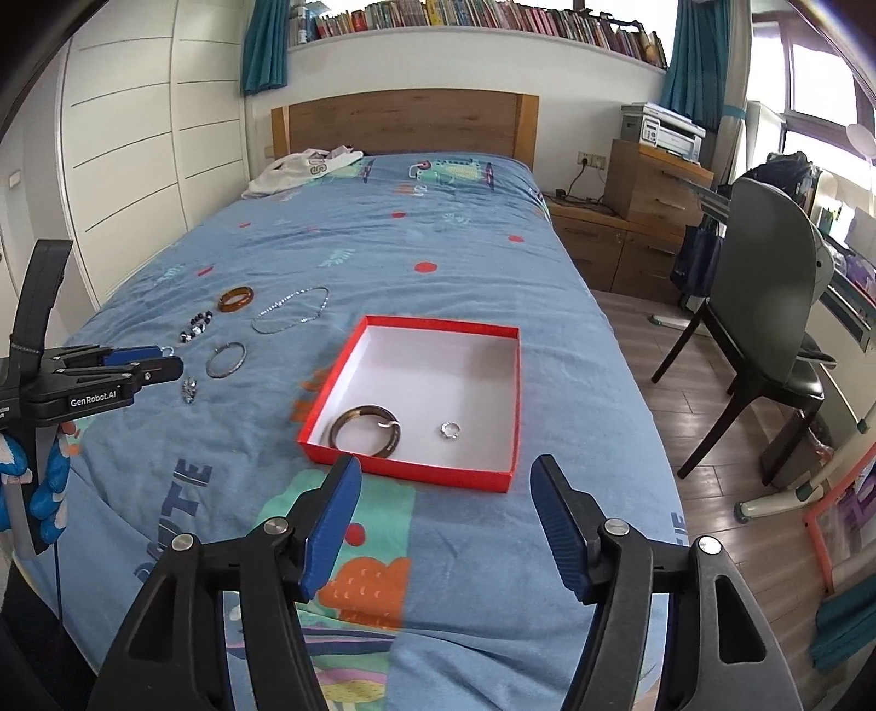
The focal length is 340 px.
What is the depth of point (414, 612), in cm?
21.2
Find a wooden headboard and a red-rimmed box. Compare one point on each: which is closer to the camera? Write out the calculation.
Wooden headboard: at (399, 119), depth ≈ 146.3 cm
Red-rimmed box: at (433, 371), depth ≈ 41.4 cm
Depths: 41.4 < 146.3
Answer: red-rimmed box
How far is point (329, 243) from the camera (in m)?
0.74
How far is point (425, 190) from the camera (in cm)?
117.2
